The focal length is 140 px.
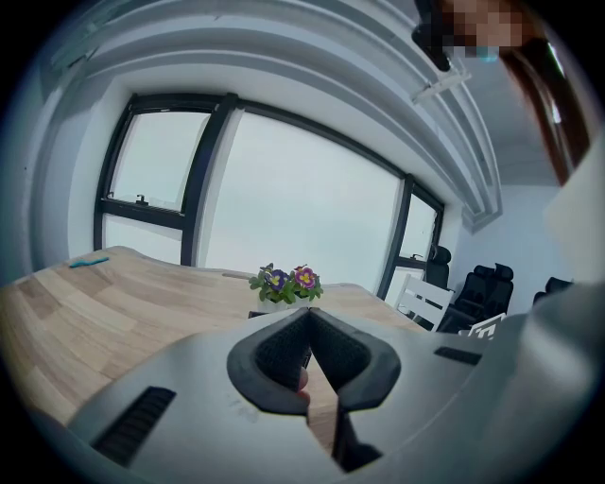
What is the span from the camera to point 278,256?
3.272ft

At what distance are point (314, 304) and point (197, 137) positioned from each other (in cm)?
118.4

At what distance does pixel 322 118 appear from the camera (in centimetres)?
81.6

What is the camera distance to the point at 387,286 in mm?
1270

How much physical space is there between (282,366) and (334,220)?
3.507ft

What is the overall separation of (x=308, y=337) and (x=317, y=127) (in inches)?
46.92

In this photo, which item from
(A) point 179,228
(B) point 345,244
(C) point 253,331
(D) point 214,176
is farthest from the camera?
(B) point 345,244

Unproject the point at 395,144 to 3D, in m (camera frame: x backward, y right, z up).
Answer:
(-0.833, 0.671, 0.709)

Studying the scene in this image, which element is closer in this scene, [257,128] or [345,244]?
[257,128]

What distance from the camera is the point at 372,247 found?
124.5 centimetres

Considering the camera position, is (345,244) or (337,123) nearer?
(337,123)

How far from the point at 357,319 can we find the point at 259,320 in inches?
2.35

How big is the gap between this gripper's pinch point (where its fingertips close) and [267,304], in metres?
0.284

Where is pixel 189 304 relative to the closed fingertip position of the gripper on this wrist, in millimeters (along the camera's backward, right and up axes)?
(-197, -324, -126)

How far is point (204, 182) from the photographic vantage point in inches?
28.00

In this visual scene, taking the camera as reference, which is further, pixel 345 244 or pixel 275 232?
pixel 345 244

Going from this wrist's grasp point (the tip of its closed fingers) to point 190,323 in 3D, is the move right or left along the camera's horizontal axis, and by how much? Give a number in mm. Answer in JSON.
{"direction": "left", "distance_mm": 274}

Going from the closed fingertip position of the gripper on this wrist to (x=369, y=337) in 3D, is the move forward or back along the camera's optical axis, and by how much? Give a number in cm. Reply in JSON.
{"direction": "back", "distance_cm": 5.3}

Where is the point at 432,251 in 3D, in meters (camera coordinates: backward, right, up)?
(-1.041, 1.162, -0.112)

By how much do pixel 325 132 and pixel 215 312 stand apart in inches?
47.79

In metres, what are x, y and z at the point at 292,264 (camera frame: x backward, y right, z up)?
(-1.037, -0.091, -0.182)

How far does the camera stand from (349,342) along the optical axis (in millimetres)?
60

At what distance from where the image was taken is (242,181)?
852 millimetres

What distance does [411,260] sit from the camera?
1397 millimetres

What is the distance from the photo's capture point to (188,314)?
273 millimetres

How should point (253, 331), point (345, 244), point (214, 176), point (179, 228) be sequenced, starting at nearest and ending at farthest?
1. point (253, 331)
2. point (179, 228)
3. point (214, 176)
4. point (345, 244)

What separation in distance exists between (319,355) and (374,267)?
1400 millimetres
